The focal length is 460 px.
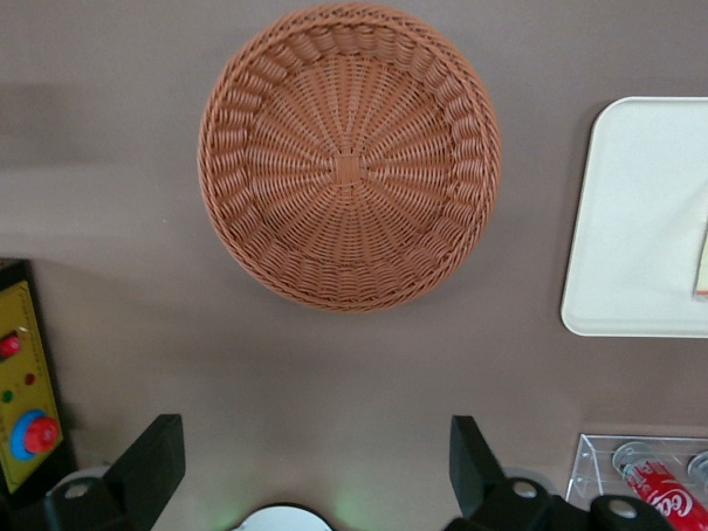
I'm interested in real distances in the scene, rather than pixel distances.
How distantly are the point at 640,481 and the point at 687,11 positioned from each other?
1.694 ft

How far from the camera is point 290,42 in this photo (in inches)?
16.48

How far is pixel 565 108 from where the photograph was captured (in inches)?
18.49

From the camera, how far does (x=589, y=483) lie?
61.5 centimetres

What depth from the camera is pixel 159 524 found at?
673 millimetres

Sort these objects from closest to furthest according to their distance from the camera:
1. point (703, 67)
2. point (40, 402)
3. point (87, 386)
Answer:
1. point (703, 67)
2. point (40, 402)
3. point (87, 386)

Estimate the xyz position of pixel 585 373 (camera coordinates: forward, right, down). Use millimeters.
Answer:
(566, 292, 137)

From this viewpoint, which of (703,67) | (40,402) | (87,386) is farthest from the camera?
(87,386)

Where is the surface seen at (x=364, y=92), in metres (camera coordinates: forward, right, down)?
(0.461, 0.011, -0.174)

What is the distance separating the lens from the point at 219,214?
0.460 meters

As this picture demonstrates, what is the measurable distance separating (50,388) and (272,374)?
28.6 cm

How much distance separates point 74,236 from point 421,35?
44.3 cm

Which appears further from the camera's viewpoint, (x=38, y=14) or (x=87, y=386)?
(x=87, y=386)

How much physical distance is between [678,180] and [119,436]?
0.763m

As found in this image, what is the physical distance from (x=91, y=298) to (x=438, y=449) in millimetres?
489

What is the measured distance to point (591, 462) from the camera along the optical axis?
0.604 m

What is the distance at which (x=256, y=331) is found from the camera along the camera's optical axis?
56.3 cm

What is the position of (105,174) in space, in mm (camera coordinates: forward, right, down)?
(508, -278, -101)

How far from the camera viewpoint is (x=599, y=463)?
60.3 cm

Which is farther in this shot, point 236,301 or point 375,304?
point 236,301

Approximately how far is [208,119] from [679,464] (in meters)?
0.716

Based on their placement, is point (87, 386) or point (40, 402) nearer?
point (40, 402)

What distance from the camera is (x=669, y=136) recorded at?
0.472m
